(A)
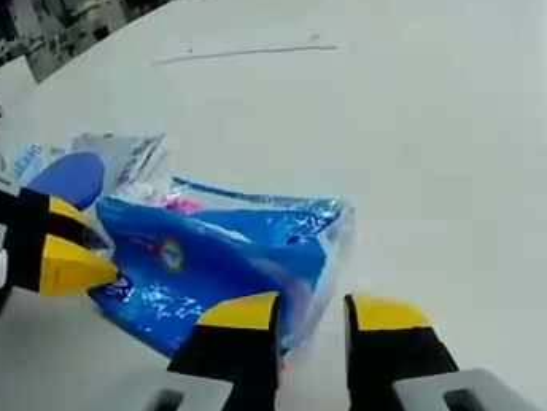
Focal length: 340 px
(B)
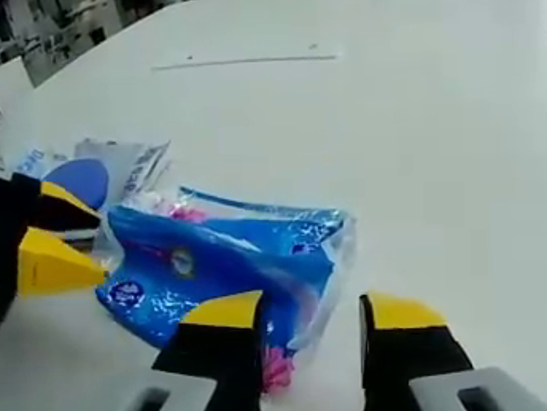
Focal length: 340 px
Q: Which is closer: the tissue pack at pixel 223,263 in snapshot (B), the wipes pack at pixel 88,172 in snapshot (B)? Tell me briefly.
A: the tissue pack
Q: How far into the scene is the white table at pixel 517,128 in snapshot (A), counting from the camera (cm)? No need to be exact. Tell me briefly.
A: Somewhere near 20 cm.
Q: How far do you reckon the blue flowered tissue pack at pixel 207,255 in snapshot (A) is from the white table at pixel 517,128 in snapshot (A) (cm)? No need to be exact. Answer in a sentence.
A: My estimate is 23 cm.
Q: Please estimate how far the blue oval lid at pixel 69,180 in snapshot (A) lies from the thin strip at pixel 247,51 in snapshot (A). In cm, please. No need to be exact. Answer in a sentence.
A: It comes to 28 cm.
